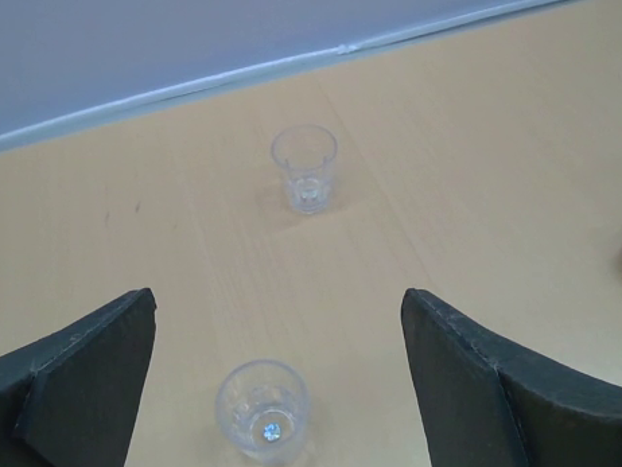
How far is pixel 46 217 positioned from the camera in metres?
0.565

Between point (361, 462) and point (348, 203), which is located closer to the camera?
point (361, 462)

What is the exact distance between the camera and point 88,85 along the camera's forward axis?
657 mm

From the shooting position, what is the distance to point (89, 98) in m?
0.671

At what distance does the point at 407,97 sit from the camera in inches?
25.56

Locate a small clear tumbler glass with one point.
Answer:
(263, 412)

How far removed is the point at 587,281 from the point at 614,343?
0.061 metres

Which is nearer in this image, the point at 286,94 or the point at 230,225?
the point at 230,225

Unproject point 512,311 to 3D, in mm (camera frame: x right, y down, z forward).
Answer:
(176, 69, 463)

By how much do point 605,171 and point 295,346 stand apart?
0.374 metres

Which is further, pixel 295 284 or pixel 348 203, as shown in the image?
pixel 348 203

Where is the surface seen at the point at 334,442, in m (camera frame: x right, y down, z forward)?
(0.018, 0.161, 0.404)

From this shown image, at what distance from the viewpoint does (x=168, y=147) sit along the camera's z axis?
62.1cm

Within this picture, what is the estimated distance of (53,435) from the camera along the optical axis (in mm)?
88

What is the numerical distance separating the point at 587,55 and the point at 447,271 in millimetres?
390

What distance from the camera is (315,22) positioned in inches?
27.34

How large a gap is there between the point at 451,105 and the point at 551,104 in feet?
0.378

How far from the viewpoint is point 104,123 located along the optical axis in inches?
26.11
